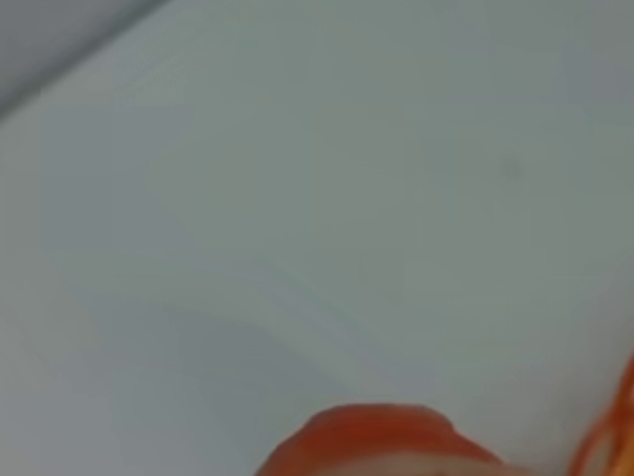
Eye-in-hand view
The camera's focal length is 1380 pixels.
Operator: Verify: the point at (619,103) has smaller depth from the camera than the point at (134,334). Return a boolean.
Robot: false
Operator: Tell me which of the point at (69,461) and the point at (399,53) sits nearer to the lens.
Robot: the point at (69,461)
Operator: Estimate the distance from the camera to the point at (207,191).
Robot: 0.441 m
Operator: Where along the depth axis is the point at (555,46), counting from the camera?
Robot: 0.501 m
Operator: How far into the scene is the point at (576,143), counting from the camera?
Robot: 0.467 m
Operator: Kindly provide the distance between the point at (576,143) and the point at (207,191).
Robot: 0.125 m
